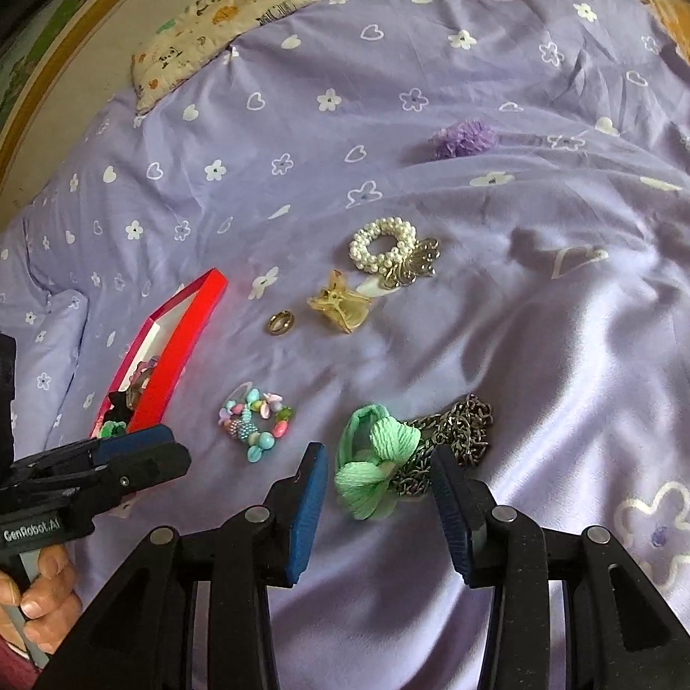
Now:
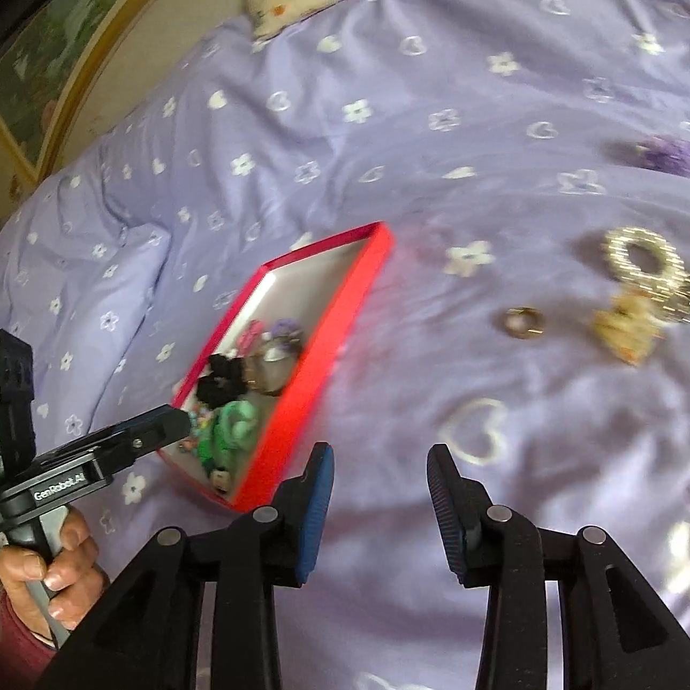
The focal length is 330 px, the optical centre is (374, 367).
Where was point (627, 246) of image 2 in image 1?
[371, 237]
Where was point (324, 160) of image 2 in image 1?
[194, 218]
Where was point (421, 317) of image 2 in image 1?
[228, 335]
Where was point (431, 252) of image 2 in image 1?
[246, 284]
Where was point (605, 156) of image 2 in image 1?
[401, 161]
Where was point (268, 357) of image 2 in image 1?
[143, 385]
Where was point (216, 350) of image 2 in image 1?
[116, 389]
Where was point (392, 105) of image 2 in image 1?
[242, 160]
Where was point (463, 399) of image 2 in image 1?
[235, 385]
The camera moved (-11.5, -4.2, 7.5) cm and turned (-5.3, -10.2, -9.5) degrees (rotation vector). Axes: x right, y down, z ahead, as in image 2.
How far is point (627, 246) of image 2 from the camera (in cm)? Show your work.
Same point in image 1: (371, 237)
Lens distortion: too large to triangulate
Estimated depth ≈ 17.2 cm
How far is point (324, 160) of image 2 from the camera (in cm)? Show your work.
Same point in image 1: (194, 218)
Lens distortion: too large to triangulate
Estimated depth ≈ 46.9 cm
